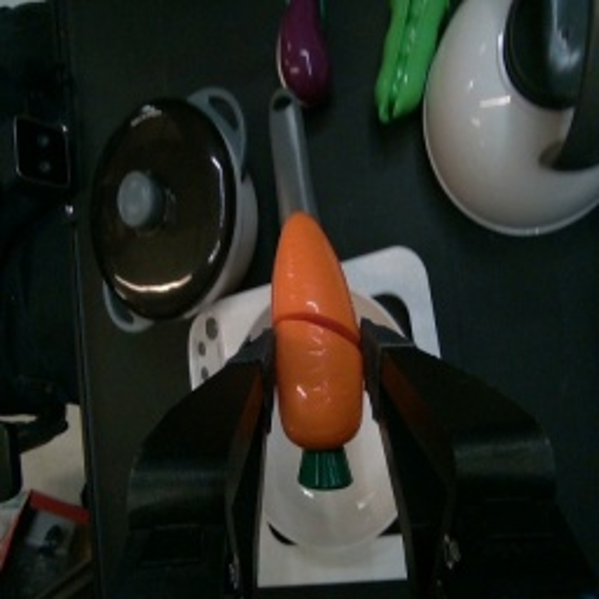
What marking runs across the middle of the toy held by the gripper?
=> A curved seam line runs across its middle.
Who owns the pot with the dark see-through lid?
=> I can't tell from the photo who owns the pot.
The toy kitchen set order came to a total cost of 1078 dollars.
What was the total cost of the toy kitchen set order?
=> The order cost 1078 dollars in total.
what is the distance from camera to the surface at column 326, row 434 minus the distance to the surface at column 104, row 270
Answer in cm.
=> -12.6
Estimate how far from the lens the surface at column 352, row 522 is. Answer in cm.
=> 24.5
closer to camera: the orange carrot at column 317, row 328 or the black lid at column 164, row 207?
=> orange carrot
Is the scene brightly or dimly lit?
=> Dimly lit
